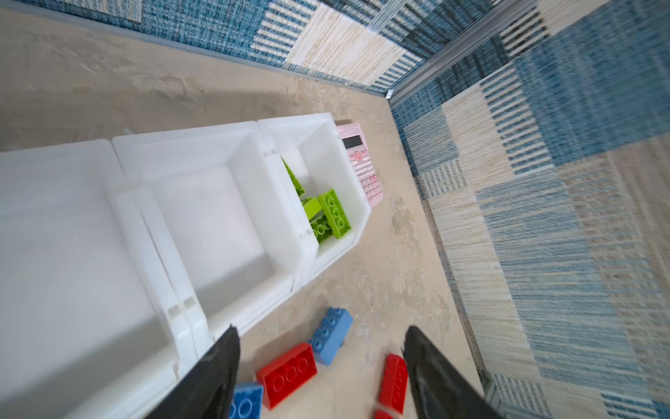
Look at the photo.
Considering only straight-line distance, is the red lego at pixel <289, 371> within 15 inches of the gripper's fingertips?
Answer: Yep.
Are the fingers to the right of the lime green plastic brick at pixel <329, 201>?
Answer: Nope.
Will the fingertips stop short of the lime green plastic brick at pixel <329, 201> if the gripper is pushed forward 20 inches?
Answer: Nope.
Which is it in the photo: is the lime green plastic brick at pixel <329, 201> up or down from the red lego at pixel <289, 371>?
Answer: Up.
